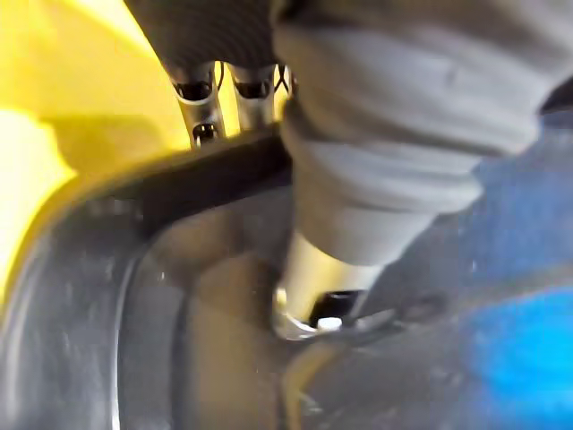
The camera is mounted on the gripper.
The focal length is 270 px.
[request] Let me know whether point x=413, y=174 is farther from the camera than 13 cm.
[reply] No
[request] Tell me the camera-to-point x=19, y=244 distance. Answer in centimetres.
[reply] 16.5
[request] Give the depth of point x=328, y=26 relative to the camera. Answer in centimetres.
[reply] 6.4
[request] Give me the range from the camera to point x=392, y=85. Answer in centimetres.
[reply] 6.6
